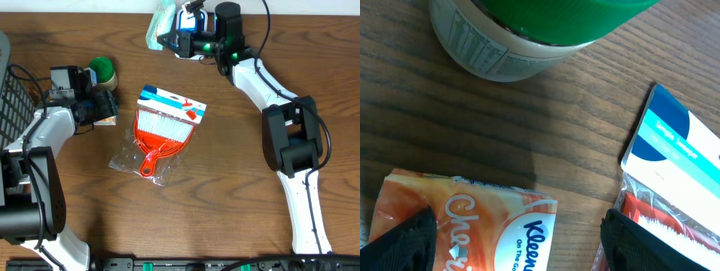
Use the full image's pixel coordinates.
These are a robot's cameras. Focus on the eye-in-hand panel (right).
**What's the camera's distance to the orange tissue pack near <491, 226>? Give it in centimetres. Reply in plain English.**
9.7 centimeters from the camera.

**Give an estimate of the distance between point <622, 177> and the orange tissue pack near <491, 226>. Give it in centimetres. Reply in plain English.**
They're about 10.0 centimeters apart.

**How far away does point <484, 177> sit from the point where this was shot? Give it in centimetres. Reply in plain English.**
Estimated at 12.5 centimeters.

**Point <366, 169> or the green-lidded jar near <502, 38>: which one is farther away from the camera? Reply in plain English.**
Point <366, 169> is further.

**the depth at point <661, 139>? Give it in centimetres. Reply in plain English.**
I'd estimate 17.4 centimeters.

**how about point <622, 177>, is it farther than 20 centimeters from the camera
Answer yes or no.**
No.

